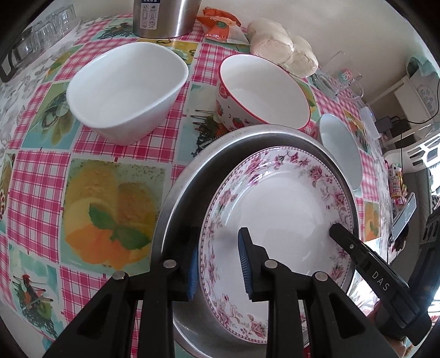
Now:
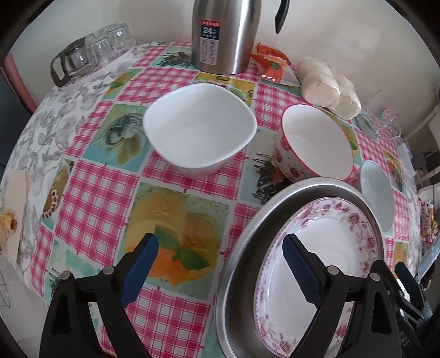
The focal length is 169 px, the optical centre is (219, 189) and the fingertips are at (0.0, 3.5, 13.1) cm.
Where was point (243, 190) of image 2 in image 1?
[180, 150]
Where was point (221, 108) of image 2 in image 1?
[150, 65]
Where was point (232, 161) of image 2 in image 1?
[167, 120]
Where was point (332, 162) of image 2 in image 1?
[286, 114]
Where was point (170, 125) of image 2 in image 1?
[98, 91]
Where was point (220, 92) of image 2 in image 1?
[151, 47]
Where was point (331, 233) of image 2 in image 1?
[290, 192]
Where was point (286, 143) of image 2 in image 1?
[224, 89]
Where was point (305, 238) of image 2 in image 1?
[258, 199]
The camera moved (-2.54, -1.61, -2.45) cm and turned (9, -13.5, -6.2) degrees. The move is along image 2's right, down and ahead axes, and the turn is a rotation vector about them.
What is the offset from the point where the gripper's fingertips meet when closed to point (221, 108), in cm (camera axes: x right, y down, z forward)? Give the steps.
Match in image 1: (150, 65)
Lens distortion: too large to triangulate
Depth by eye ≈ 19.4 cm
Right of the camera ≈ 0.2 cm
Down from the camera ≈ -10.0 cm
Offset = (right, down, depth) - fingertips = (0.2, -10.0, 19.4) - (0.0, 3.5, 13.1) = (0.2, -13.5, 6.3) cm
Is that point where the fingertips would close? no
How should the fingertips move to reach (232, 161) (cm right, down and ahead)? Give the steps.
Match in image 1: (167, 120)
Lens distortion: too large to triangulate
Depth by eye ≈ 21.7 cm
Right of the camera = (x - centre x) * depth / focal length = (232 - 219) * 21.7 / 169 = 1.7 cm
Down from the camera = (y - centre y) * depth / focal length = (161 - 189) * 21.7 / 169 = -3.6 cm
Offset = (right, down, depth) - fingertips = (1.7, -3.6, 21.7) - (0.0, 3.5, 13.1) = (1.7, -7.1, 8.6) cm
Is that point where the fingertips would close? no
